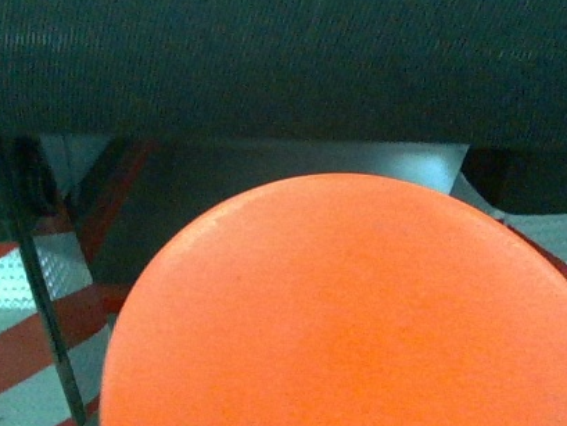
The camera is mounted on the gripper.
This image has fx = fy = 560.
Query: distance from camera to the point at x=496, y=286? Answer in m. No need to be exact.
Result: 0.06 metres
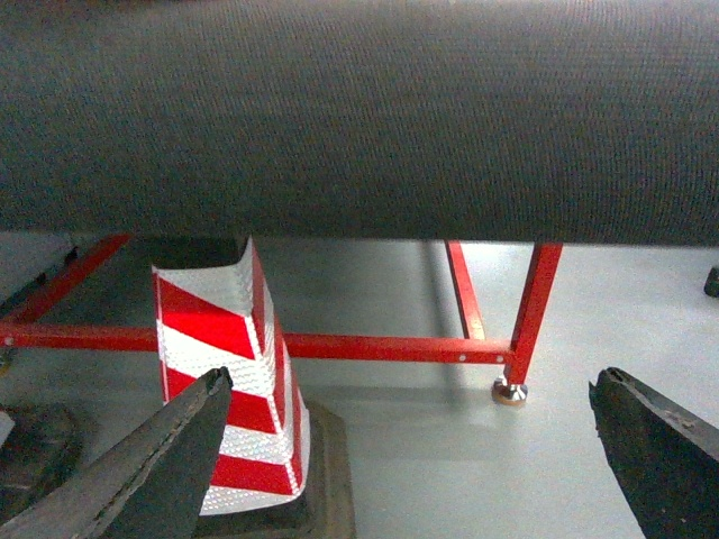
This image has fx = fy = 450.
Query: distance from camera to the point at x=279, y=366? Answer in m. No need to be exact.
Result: 0.65 metres
